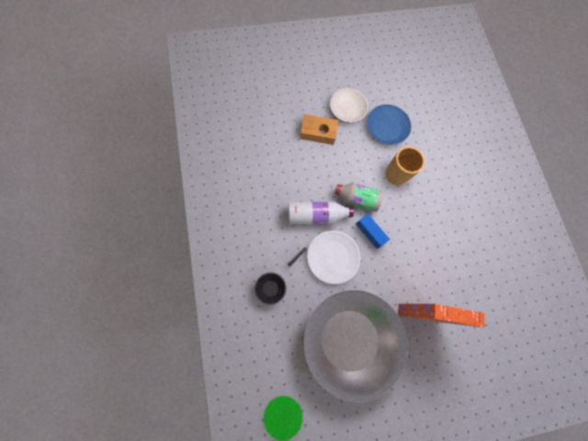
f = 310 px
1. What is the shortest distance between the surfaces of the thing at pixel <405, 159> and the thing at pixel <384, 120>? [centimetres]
About 5.2 centimeters
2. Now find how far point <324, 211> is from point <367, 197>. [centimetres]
About 12.9 centimeters
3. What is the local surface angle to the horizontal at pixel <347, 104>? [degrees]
About 2°
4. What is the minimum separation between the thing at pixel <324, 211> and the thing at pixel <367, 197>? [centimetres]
About 1.0 centimeters
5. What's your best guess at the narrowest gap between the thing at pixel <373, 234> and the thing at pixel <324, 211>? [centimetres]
About 1.8 centimeters
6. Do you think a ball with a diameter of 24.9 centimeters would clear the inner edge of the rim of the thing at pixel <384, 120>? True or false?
False
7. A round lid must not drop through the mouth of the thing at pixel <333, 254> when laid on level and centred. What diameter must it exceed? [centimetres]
About 14.1 centimeters
